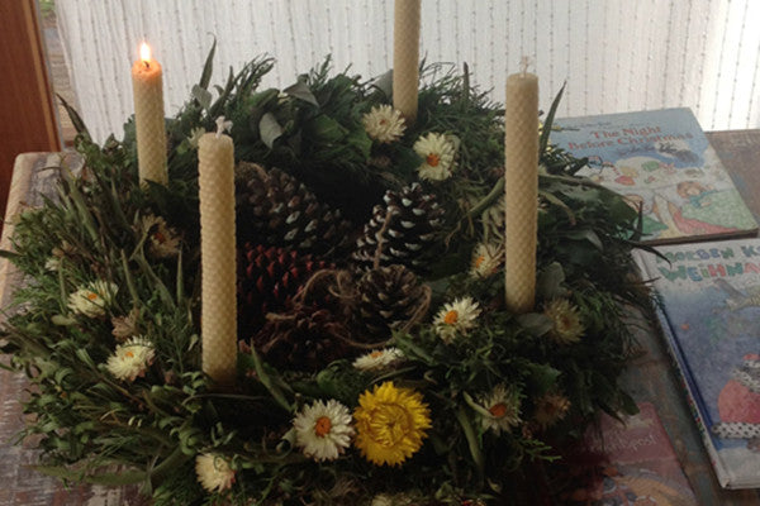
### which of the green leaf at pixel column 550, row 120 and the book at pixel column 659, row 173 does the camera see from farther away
book

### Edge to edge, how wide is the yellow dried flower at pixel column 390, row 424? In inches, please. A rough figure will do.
2

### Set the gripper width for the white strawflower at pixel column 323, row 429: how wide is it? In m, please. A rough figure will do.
0.04

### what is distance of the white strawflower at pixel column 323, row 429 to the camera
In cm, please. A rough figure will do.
92

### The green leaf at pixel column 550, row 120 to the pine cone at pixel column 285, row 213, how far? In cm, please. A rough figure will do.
21

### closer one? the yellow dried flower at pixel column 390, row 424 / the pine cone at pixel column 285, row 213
yellow dried flower

